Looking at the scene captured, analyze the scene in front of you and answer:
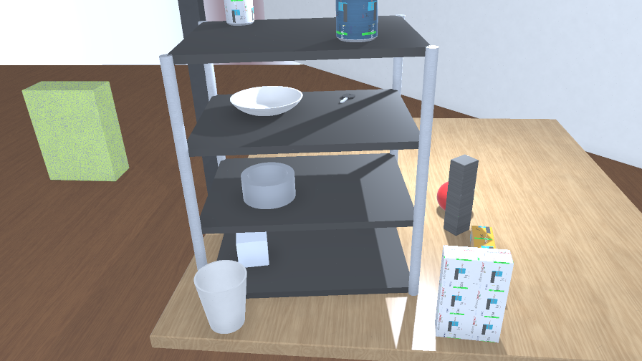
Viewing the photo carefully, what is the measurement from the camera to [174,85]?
2.401 ft

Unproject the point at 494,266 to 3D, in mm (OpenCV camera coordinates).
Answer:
(266, 133, 750)

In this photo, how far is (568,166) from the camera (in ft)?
4.56

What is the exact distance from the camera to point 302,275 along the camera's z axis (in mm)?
969

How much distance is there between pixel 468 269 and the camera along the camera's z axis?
0.76 m

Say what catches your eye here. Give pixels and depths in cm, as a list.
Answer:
- box (460, 194): 105.0 cm
- cup (225, 303): 81.1 cm
- block (252, 248): 97.8 cm

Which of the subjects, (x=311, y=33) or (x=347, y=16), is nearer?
(x=347, y=16)

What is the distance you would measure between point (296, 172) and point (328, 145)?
0.26 meters

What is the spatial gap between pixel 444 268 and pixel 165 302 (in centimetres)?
152.9

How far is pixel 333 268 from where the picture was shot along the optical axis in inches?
38.77

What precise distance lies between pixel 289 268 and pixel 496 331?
1.329 ft

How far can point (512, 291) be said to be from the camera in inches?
36.68

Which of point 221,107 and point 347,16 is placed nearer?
point 347,16

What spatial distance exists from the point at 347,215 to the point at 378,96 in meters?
0.27

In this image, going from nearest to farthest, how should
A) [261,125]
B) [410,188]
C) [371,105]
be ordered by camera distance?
1. [261,125]
2. [371,105]
3. [410,188]

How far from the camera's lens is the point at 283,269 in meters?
0.99

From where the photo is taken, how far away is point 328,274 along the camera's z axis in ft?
3.18

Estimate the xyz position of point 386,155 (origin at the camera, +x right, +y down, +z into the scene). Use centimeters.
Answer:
(14.8, -5.6, 110.0)
